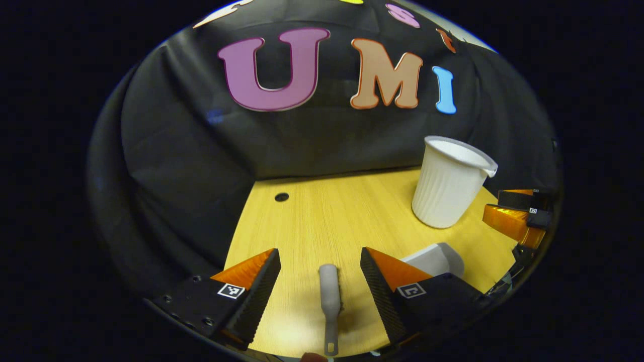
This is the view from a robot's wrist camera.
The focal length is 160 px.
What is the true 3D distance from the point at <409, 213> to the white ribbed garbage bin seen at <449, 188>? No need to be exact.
177 millimetres

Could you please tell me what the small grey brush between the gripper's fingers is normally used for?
Sweeping or brushing

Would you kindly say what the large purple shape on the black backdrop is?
The letter U

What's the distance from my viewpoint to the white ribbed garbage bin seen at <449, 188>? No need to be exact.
279 millimetres

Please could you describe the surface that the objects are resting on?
A yellowish wood-grain tabletop

